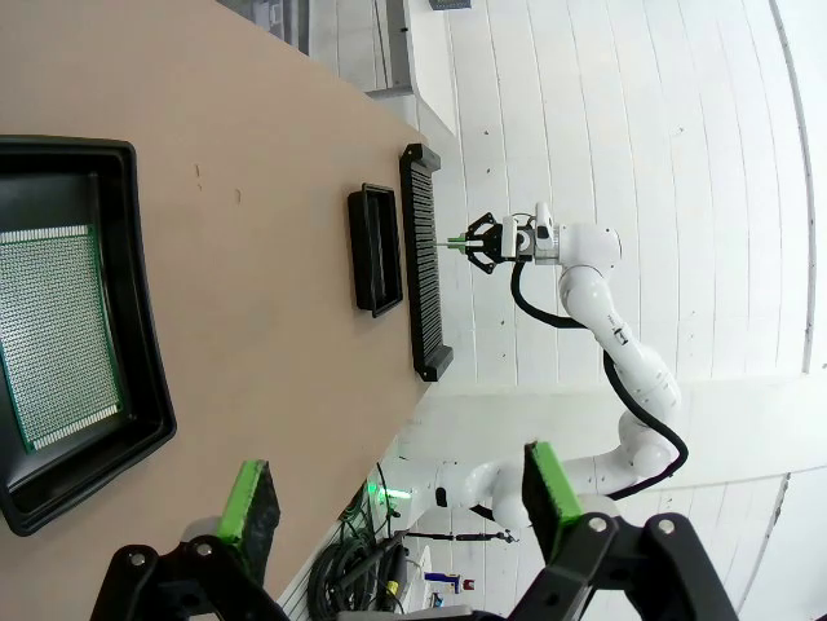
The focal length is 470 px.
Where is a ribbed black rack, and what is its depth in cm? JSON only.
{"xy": [418, 164], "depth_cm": 90.6}
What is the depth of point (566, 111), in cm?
184.0
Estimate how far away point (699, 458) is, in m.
1.896
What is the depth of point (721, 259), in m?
1.779
